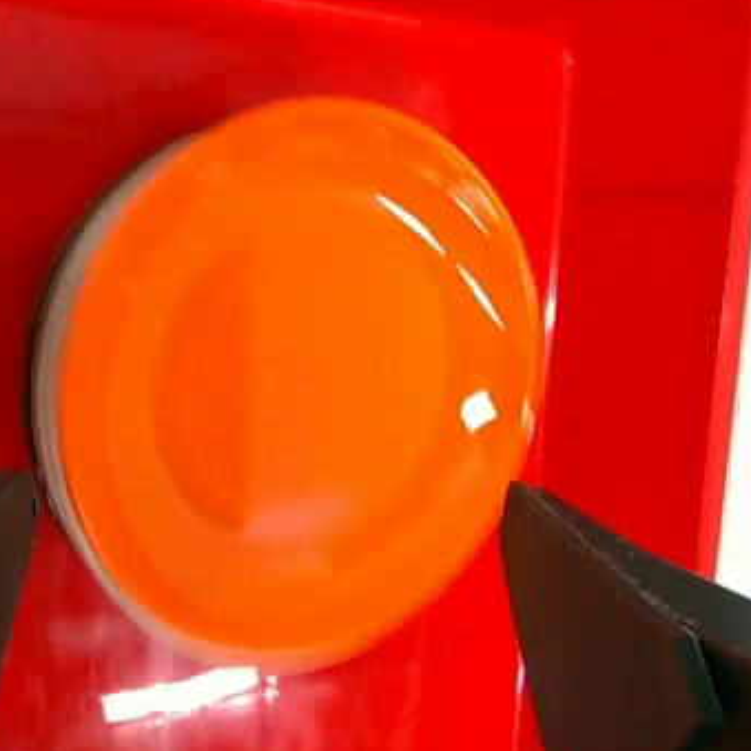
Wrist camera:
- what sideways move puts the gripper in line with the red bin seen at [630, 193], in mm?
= 128 right
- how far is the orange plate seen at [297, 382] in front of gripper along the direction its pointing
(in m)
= 0.079
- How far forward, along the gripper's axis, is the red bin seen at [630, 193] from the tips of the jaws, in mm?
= 181
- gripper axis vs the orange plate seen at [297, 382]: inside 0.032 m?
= nope
